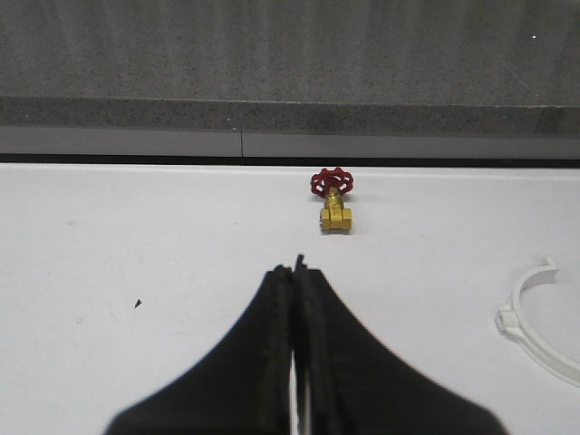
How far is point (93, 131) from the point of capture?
22.46 inches

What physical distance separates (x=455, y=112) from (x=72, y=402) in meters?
0.494

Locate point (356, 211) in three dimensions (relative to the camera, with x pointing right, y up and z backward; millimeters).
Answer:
(79, -17, -534)

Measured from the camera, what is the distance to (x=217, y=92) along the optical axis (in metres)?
0.554

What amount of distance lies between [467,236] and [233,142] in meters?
0.309

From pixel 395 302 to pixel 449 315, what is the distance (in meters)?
0.050

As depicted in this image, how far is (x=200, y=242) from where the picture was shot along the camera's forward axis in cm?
48.7

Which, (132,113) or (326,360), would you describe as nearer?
(326,360)

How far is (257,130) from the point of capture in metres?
0.570

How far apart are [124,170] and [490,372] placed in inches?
18.71

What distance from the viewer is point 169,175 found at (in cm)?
58.1

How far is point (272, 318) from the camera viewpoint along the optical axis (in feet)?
0.308

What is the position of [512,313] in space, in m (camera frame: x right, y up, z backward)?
(0.201, -0.105, -0.407)

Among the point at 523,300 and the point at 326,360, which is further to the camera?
the point at 523,300

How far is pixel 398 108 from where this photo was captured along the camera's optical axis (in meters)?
0.542

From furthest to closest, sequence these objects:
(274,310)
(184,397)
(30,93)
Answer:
(30,93)
(274,310)
(184,397)

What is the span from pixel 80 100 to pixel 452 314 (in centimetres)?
47.9

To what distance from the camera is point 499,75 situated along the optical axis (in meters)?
0.612

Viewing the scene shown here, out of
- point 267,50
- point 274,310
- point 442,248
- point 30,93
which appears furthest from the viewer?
point 267,50

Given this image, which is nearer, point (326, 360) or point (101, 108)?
point (326, 360)

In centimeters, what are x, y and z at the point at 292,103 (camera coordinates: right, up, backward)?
(0.2, 11.4, -53.9)

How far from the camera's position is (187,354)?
38.1cm

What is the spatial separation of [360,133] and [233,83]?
0.176 meters
